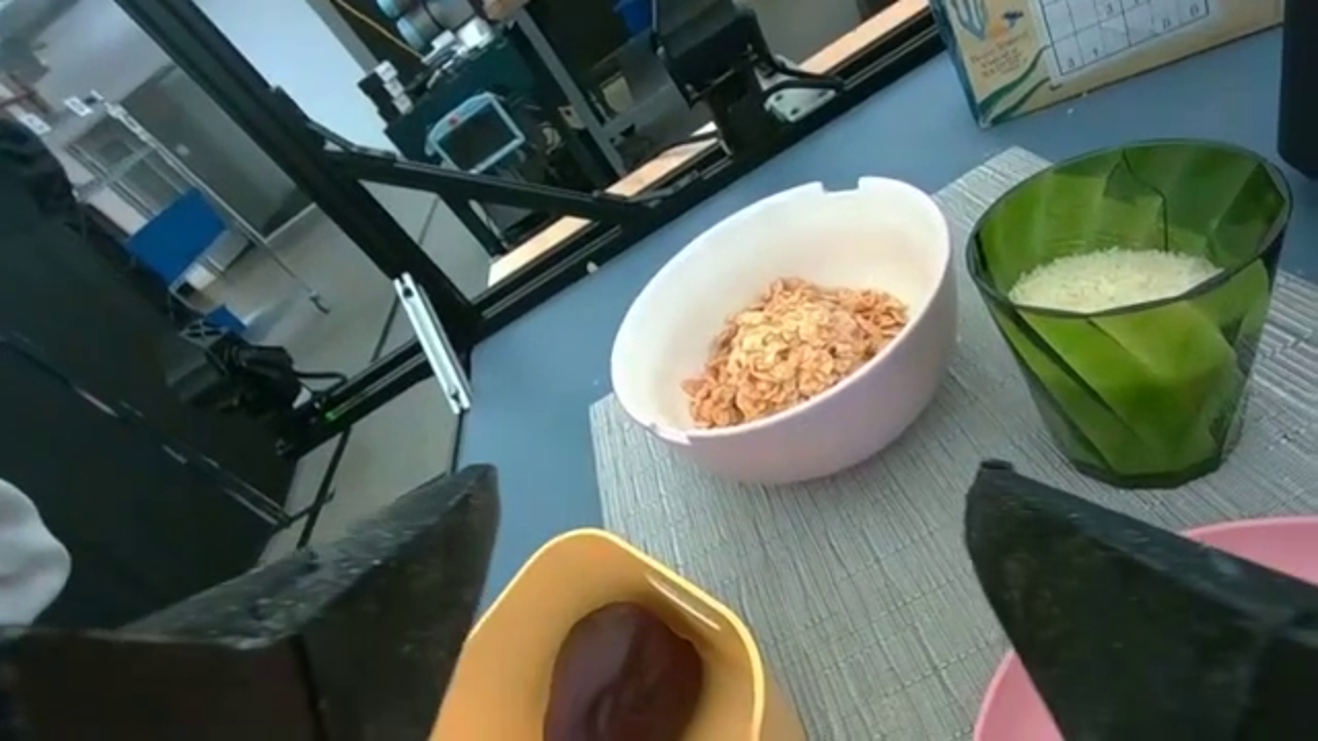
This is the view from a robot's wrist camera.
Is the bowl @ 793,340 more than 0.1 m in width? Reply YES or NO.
YES
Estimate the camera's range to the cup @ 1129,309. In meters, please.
0.196 m
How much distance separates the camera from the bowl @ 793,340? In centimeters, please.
34.2 cm
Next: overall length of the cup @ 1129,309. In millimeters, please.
127 mm
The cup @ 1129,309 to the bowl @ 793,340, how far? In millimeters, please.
163 mm
